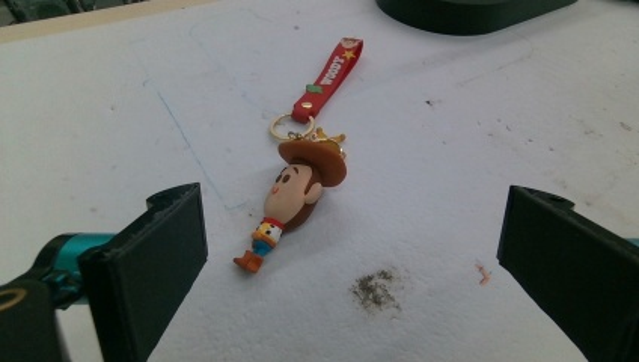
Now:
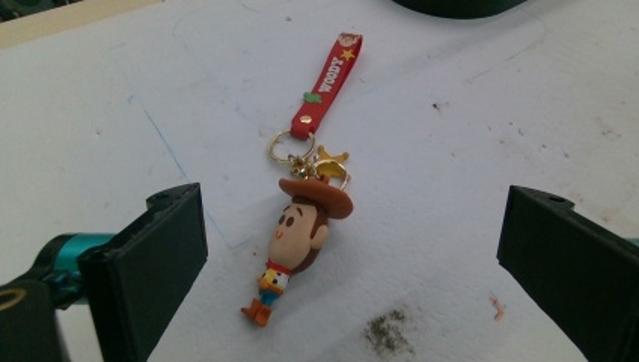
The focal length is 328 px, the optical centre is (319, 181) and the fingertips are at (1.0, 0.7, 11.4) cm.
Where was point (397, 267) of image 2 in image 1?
[386, 234]
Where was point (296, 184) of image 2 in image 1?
[293, 144]
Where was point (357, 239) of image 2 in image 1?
[350, 207]
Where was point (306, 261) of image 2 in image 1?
[299, 216]
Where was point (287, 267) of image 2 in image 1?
[280, 221]
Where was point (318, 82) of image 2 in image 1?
[320, 76]
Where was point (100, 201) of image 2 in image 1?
[108, 163]
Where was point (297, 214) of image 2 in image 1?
[293, 172]
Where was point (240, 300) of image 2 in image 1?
[233, 254]
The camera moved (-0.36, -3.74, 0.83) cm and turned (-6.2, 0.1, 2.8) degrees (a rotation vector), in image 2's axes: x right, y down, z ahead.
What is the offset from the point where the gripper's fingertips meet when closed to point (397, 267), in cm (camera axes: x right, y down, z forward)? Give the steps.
Match in image 1: (386, 234)
Lens distortion: small
Corrected for the turn = (386, 234) rotated by (6.2, -0.1, -2.8) degrees = (386, 195)
Parallax in y = 195 − 267 = -72 px
Pixels from centre = 195 − 181 = 14 px
Depth = (focal length × move down − pixels from centre × move ahead) / parallax = (328 × (-3.74) − 14 × 0.83) / (-72) = (-1226.72 − 11.62) / (-72) = -1238.34 / (-72) = 17.2 cm
Right of the camera = (x − centre x) × depth / focal length = (397 − 319) × 17.2 / 328 = 4.1 cm
Down from the camera = (y − centre y) × depth / focal length = (267 − 181) × 17.2 / 328 = 4.5 cm
From the fingertips = (right, down, depth) − fingertips = (4.1, 4.5, 17.2) − (1.0, 0.7, 11.4) = (3.1, 3.8, 5.8) cm
If I closed now, would that point be between the fingertips? no
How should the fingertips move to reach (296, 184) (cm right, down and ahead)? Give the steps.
Match in image 1: (293, 144)
Lens distortion: small
Corrected for the turn = (293, 144) rotated by (6.2, -0.1, -2.8) degrees = (289, 109)
Parallax in y = 109 − 184 = -75 px
Pixels from centre = 109 − 181 = -72 px
Depth = (focal length × move down − pixels from centre × move ahead) / parallax = (328 × (-3.74) − (-72) × 0.83) / (-75) = (-1226.72 − (-59.76)) / (-75) = -1166.96 / (-75) = 15.6 cm
Right of the camera = (x − centre x) × depth / focal length = (296 − 319) × 15.6 / 328 = -1.1 cm
Down from the camera = (y − centre y) × depth / focal length = (184 − 181) × 15.6 / 328 = 0.1 cm
From the fingertips = (right, down, depth) − fingertips = (-1.1, 0.1, 15.6) − (1.0, 0.7, 11.4) = (-2.1, -0.6, 4.2) cm
If I closed now, would that point be between the fingertips? no
